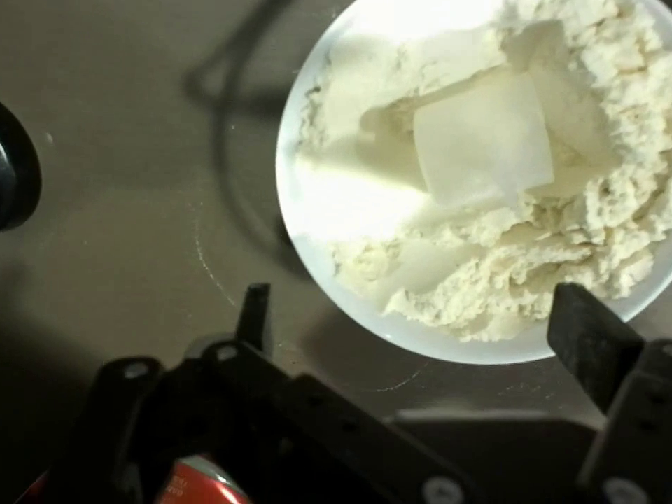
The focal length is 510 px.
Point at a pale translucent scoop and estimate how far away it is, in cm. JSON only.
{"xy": [481, 137], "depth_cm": 20.1}
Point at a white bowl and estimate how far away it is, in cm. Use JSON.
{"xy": [391, 26], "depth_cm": 19.2}
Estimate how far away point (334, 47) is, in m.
0.196
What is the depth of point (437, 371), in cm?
31.2
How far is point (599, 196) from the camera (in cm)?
19.7
